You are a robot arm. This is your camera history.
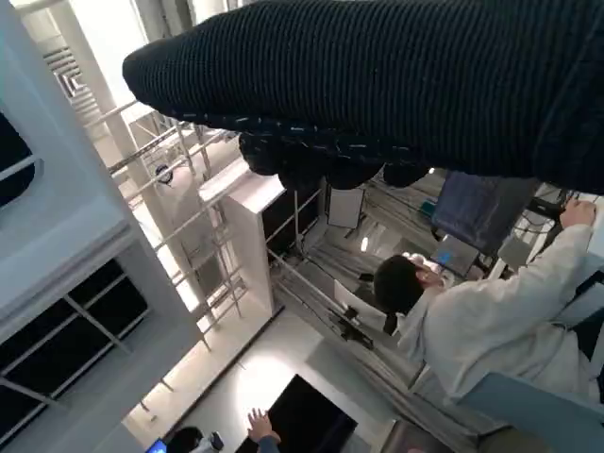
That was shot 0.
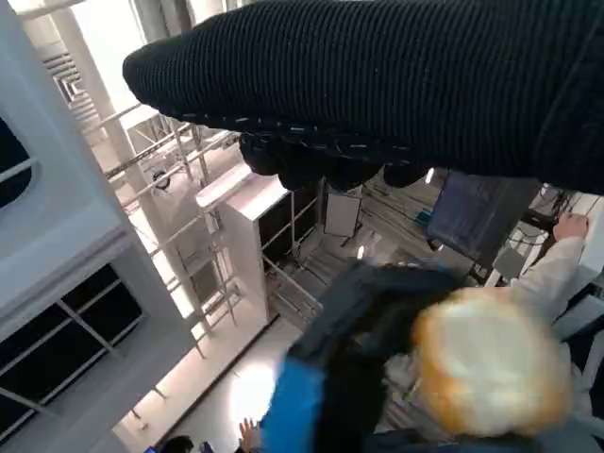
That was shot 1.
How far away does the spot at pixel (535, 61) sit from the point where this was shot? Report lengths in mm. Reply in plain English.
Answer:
Seen from the camera, the spot at pixel (535, 61) lies at a depth of 62 millimetres.
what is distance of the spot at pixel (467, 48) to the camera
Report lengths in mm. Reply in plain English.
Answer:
Seen from the camera, the spot at pixel (467, 48) lies at a depth of 68 millimetres.
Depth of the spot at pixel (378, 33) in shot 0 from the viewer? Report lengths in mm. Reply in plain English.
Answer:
The spot at pixel (378, 33) in shot 0 has a depth from the camera of 66 millimetres.
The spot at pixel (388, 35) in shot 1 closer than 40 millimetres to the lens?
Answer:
No
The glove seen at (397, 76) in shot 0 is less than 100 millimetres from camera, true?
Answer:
Yes
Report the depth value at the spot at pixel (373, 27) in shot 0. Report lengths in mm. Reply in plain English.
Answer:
The camera is separated from the spot at pixel (373, 27) in shot 0 by 67 millimetres.
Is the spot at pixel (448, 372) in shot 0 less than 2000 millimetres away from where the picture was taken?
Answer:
Yes
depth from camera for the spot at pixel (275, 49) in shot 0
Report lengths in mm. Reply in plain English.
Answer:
Relative to the camera, the spot at pixel (275, 49) in shot 0 sits at a depth of 75 millimetres.
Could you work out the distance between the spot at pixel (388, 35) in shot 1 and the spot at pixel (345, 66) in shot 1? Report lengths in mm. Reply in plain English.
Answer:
The estimated distance from the spot at pixel (345, 66) in shot 1 to the spot at pixel (388, 35) in shot 1 is 10 millimetres.
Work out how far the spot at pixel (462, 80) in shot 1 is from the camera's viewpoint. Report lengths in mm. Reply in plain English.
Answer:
The spot at pixel (462, 80) in shot 1 is at a depth of 69 millimetres.
